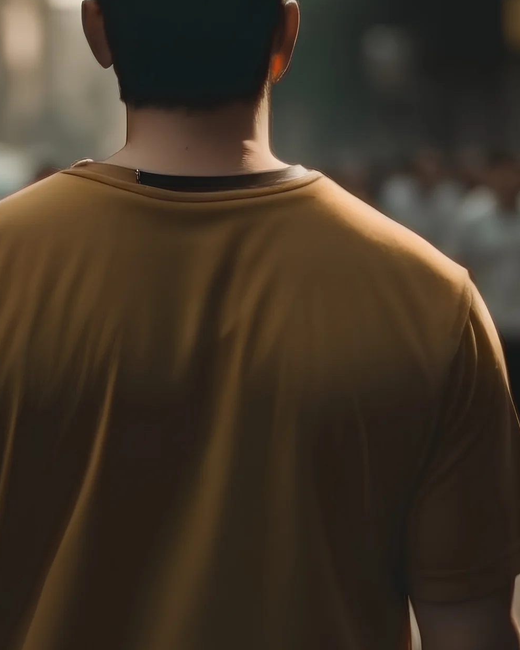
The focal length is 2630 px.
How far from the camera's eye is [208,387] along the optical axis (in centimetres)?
216

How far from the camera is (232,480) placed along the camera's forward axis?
84.7 inches

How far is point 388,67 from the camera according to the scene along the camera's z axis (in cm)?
4857

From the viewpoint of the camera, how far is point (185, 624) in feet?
7.05

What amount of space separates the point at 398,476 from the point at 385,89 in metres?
52.0

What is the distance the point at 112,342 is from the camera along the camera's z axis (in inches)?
84.7

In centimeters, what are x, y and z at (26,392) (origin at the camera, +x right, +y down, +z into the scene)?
(-19, 6, 215)

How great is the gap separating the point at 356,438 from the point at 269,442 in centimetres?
7

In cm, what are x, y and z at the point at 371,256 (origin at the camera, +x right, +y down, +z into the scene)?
(9, -6, 220)

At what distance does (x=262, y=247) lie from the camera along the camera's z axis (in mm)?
2178

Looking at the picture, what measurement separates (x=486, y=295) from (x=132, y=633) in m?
12.8

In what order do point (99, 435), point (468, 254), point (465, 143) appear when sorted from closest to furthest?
point (99, 435) < point (468, 254) < point (465, 143)

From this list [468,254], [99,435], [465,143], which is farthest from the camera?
[465,143]

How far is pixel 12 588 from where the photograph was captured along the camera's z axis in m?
2.20

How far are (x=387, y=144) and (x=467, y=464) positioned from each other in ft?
198

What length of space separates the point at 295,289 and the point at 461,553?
282 mm

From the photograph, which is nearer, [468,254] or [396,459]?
[396,459]

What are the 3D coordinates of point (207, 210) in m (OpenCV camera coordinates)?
(-0.04, -0.09, 2.18)

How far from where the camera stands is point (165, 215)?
2175 mm

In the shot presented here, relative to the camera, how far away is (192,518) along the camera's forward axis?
7.09ft

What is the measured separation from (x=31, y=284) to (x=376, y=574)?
380mm
